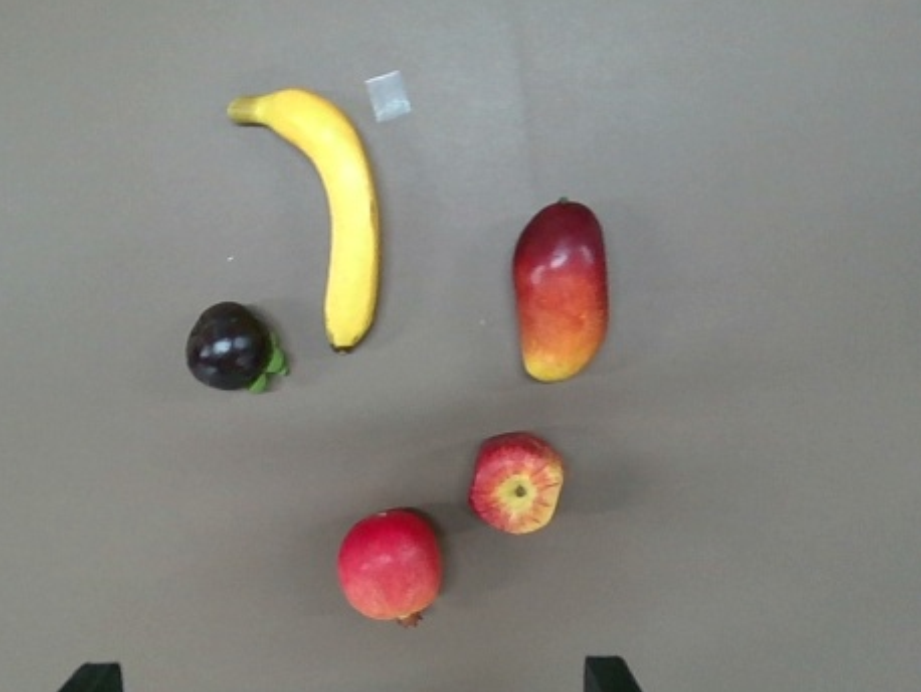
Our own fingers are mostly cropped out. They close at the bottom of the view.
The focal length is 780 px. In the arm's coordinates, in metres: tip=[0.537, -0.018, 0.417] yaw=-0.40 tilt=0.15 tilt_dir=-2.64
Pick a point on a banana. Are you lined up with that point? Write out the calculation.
Banana: at (302, 117)
Where the gripper would land: (448, 348)
Gap right in the image ≈ -0.095 m
Gap up in the image ≈ 0.163 m
Image right, in the arm's axes = (cos(yaw), sin(yaw)) = (cos(-0.40), sin(-0.40)) = (0.921, -0.389)
Image up, in the arm's axes = (-sin(yaw), cos(yaw)) = (0.389, 0.921)
Move = gap right × image right + gap up × image up = -0.095 × (0.921, -0.389) + 0.163 × (0.389, 0.921) = (-0.024, 0.187) m
New position = tip + move = (0.537, -0.018) + (-0.024, 0.187) = (0.513, 0.169) m
Length of the move = √((-0.024)² + 0.187²) = 0.189 m
Lined up (within 0.02 m)? 0.189 ≥ 0.02, so no
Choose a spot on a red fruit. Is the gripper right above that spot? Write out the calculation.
Red fruit: at (391, 560)
Where the gripper would land: (448, 348)
Gap right in the image ≈ -0.039 m
Gap up in the image ≈ -0.140 m
Image right, in the arm's axes = (cos(yaw), sin(yaw)) = (cos(-0.40), sin(-0.40)) = (0.921, -0.389)
Image up, in the arm's axes = (-sin(yaw), cos(yaw)) = (0.389, 0.921)
Move = gap right × image right + gap up × image up = -0.039 × (0.921, -0.389) + (-0.140) × (0.389, 0.921) = (-0.090, -0.114) m
New position = tip + move = (0.537, -0.018) + (-0.090, -0.114) = (0.447, -0.132) m
Length of the move = √((-0.090)² + (-0.114)²) = 0.145 m
Lined up (within 0.02 m)? 0.145 ≥ 0.02, so no
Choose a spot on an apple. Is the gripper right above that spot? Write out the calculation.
Apple: at (515, 485)
Where the gripper would land: (448, 348)
Gap right in the image ≈ 0.048 m
Gap up in the image ≈ -0.085 m
Image right, in the arm's axes = (cos(yaw), sin(yaw)) = (cos(-0.40), sin(-0.40)) = (0.921, -0.389)
Image up, in the arm's axes = (-sin(yaw), cos(yaw)) = (0.389, 0.921)
Move = gap right × image right + gap up × image up = 0.048 × (0.921, -0.389) + (-0.085) × (0.389, 0.921) = (0.011, -0.097) m
New position = tip + move = (0.537, -0.018) + (0.011, -0.097) = (0.548, -0.115) m
Length of the move = √(0.011² + (-0.097)²) = 0.098 m
Lined up (within 0.02 m)? 0.098 ≥ 0.02, so no
